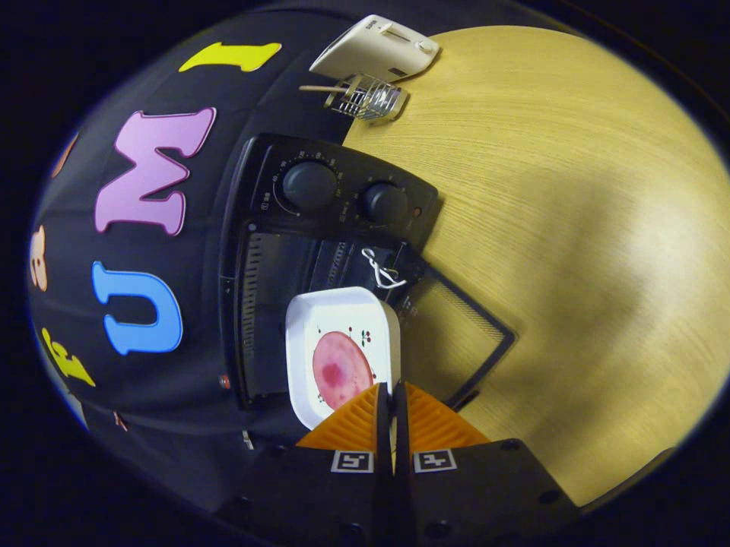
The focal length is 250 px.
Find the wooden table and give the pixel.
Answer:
(585, 229)

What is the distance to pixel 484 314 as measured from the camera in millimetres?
207

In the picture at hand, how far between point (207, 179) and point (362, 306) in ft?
1.835

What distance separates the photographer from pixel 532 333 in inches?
6.67

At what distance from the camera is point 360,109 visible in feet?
1.044

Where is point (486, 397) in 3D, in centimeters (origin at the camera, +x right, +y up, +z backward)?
(11.7, -14.3, -19.7)

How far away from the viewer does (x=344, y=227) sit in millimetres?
196

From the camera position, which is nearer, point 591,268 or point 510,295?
point 591,268

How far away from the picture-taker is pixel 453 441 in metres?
0.072

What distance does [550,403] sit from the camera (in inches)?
5.54

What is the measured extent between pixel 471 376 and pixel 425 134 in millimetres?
332

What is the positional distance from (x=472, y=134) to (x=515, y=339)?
0.797ft

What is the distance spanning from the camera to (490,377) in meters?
0.198

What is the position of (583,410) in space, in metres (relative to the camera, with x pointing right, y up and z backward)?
(0.177, -0.131, -0.112)

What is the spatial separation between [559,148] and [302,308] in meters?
0.295

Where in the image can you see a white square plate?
[339,320]

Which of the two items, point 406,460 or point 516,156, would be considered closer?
point 406,460

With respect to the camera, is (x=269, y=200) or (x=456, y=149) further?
(x=456, y=149)

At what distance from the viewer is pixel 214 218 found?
0.524m
